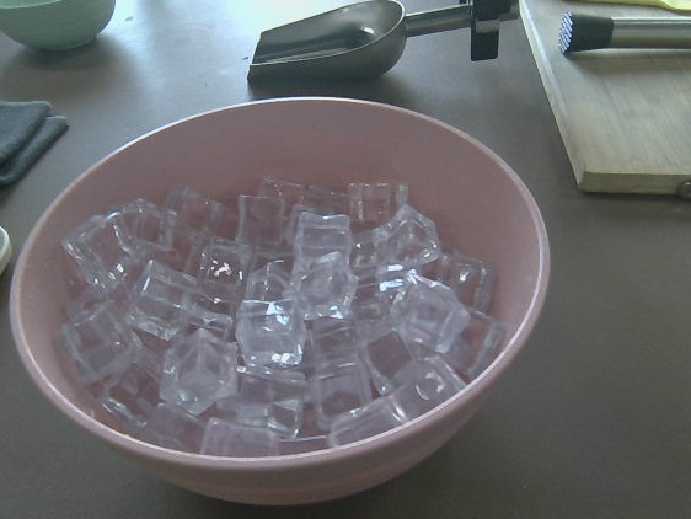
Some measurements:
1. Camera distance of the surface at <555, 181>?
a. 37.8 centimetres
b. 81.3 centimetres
a. 37.8 centimetres
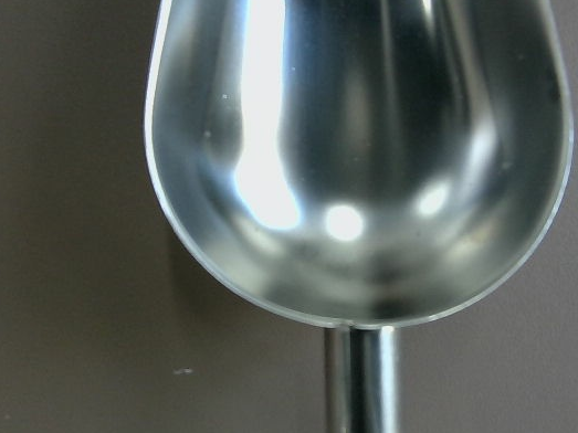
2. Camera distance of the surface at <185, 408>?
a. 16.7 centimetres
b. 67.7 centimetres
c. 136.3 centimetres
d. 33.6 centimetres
a. 16.7 centimetres
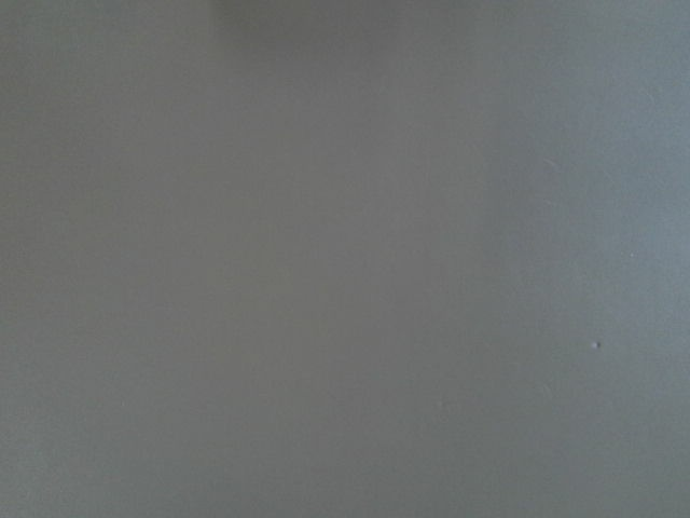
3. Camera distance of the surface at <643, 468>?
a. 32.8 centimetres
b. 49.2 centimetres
a. 32.8 centimetres
